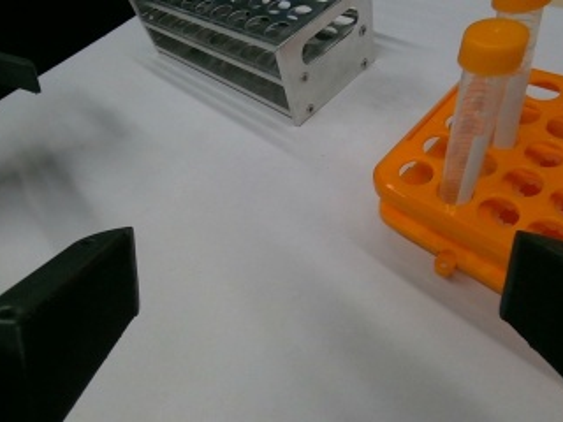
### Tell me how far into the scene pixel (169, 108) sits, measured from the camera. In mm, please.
roughly 382 mm

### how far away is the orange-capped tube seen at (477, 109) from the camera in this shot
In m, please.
roughly 0.149 m

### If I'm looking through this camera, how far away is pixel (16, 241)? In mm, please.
roughly 323 mm

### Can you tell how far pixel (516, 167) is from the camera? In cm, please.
roughly 19.3 cm

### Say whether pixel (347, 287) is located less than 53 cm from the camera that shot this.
yes

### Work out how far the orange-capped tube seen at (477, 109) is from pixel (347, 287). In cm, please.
roughly 12.3 cm

